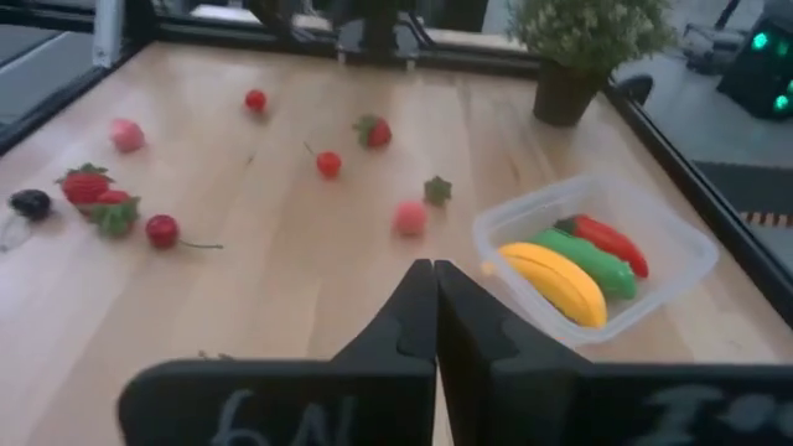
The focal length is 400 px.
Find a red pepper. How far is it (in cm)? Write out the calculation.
Location: (582, 227)
Endpoints: (568, 218), (646, 264)
Size in pixels = √((646 - 568)² + (264 - 218)²) = 91 px
Actual size ≈ 7.4 cm
Distance from the camera = focal length × actual size / size in pixels = 400 × 7.4 / 91 = 32.5 cm
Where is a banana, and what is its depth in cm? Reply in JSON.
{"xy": [554, 274], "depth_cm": 29.9}
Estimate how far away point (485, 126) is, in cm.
52.3
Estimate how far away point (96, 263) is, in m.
0.308
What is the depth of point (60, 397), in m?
0.235
